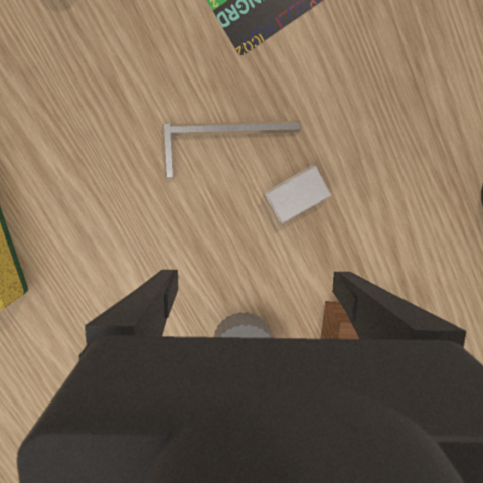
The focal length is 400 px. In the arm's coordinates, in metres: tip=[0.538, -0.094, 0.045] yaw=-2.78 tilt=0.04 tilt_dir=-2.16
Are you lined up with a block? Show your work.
Block: pixel (297, 193)
Going straight down, the gripper lands at: (240, 228)
Error right in the image ≈ 0.034 m
Error up in the image ≈ 0.026 m
Image right, in the arm's axes = (cos(yaw), sin(yaw)) = (cos(-2.78), sin(-2.78)) = (-0.935, -0.354)
Image up, in the arm's axes = (-sin(yaw), cos(yaw)) = (0.354, -0.935)
Move = error right * image right + error up * image up = 0.034 * (-0.935, -0.354) + 0.026 * (0.354, -0.935) = (-0.023, -0.036) m
New position = tip + move = (0.538, -0.094) + (-0.023, -0.036) = (0.515, -0.130) m
Distance to move = sqrt((-0.023)^2 + (-0.036)^2) = 0.043 m
Lined up (within 0.02 m)? 0.043 >= 0.02, so no
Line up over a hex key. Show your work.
Hex key: pixel (217, 130)
Going straight down, the gripper lands at: (240, 228)
Error right in the image ≈ -0.016 m
Error up in the image ≈ 0.064 m
Image right, in the arm's axes = (cos(yaw), sin(yaw)) = (cos(-2.78), sin(-2.78)) = (-0.935, -0.354)
Image up, in the arm's axes = (-sin(yaw), cos(yaw)) = (0.354, -0.935)
Move = error right * image right + error up * image up = -0.016 * (-0.935, -0.354) + 0.064 * (0.354, -0.935) = (0.038, -0.054) m
New position = tip + move = (0.538, -0.094) + (0.038, -0.054) = (0.576, -0.148) m
Distance to move = sqrt(0.038^2 + (-0.054)^2) = 0.066 m
Lined up before moving (within 0.02 m)? 0.066 >= 0.02, so no
